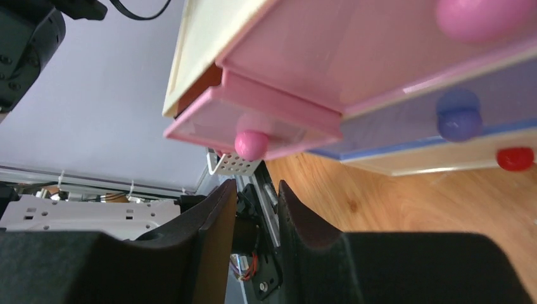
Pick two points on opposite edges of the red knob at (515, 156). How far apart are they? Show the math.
Actual span ≈ 1.5 cm
Opposite edges: (515, 147), (515, 171)
Span in pixels = 171 - 147 = 24 px
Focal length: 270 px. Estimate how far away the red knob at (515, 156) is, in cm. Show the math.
Distance = focal length * actual span / span in pixels = 270 * 1.5 / 24 = 16.9 cm
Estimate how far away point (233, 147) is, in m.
0.174
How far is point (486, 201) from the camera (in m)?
0.217
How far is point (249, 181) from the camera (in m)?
0.553
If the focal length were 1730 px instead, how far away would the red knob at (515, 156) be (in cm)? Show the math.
Distance = focal length * actual span / span in pixels = 1730 * 1.5 / 24 = 108.1 cm
